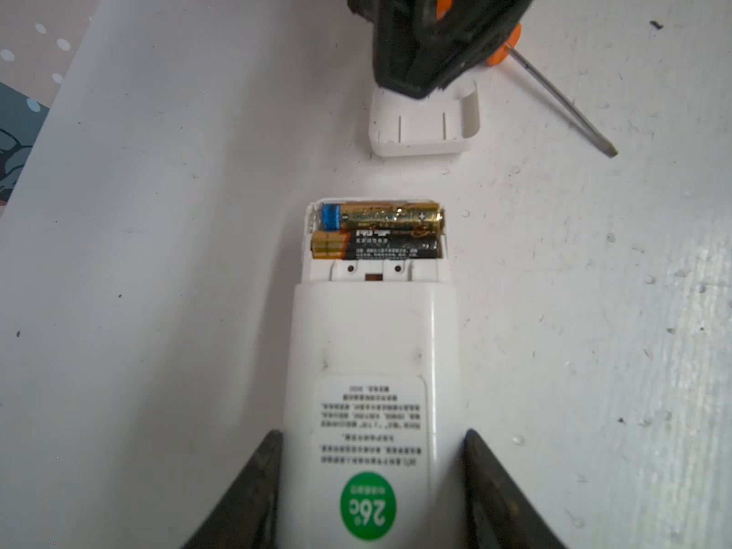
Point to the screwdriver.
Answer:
(507, 49)

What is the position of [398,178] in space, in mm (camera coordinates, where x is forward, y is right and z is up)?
(166, 18, 49)

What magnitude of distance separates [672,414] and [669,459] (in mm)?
15

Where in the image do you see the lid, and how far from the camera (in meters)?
(425, 128), 0.166 meters

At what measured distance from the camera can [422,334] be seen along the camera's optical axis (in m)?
0.090

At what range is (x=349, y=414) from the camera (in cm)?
8.6

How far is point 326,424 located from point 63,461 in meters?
0.207

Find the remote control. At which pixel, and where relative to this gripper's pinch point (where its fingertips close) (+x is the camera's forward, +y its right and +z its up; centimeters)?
[373, 342], offset (-0.5, 0.1, 3.0)

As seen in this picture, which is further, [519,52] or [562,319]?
[519,52]

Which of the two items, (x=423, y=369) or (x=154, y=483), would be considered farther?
(x=154, y=483)

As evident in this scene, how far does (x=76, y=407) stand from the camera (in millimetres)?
193

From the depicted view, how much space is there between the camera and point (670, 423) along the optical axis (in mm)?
119

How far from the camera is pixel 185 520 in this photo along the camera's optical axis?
0.530ft

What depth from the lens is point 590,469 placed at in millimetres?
123

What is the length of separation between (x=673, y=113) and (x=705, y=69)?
25mm

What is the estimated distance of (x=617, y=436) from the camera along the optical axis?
0.401 feet

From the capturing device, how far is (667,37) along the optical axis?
144mm

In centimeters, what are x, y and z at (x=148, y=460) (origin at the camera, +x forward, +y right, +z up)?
(17.4, -12.0, -9.5)

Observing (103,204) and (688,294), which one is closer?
(688,294)

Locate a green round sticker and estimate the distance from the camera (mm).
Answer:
[368,506], 80 mm

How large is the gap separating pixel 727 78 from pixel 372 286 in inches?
7.37
